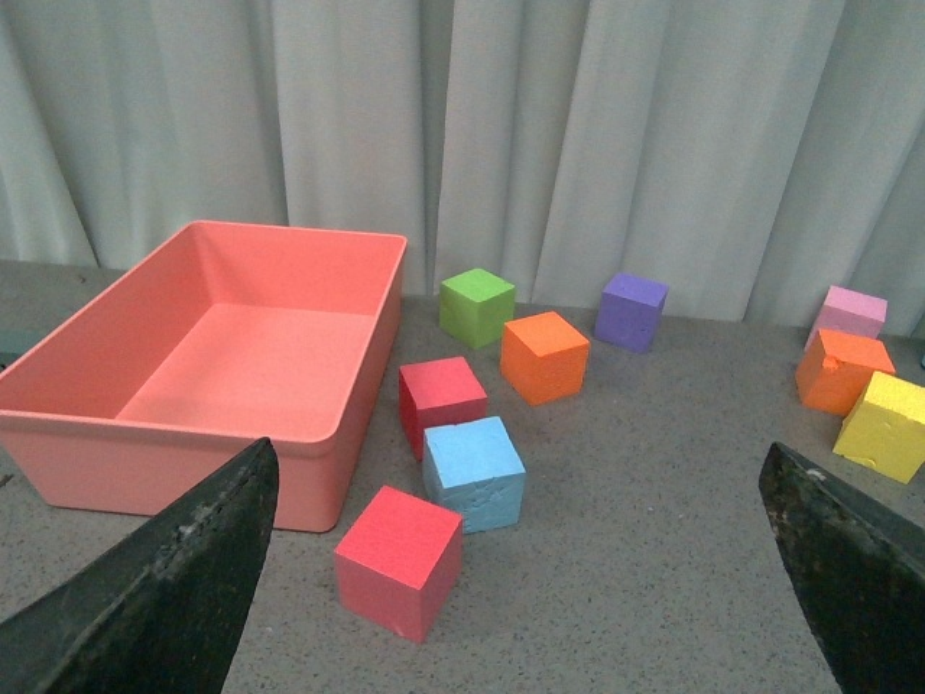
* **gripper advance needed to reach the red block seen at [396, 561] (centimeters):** 15.2
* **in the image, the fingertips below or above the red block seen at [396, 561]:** above
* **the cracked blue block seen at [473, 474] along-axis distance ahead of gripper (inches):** 8.9
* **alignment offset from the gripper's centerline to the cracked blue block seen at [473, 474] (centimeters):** left by 0.2, down by 20.5
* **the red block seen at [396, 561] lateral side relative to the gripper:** left
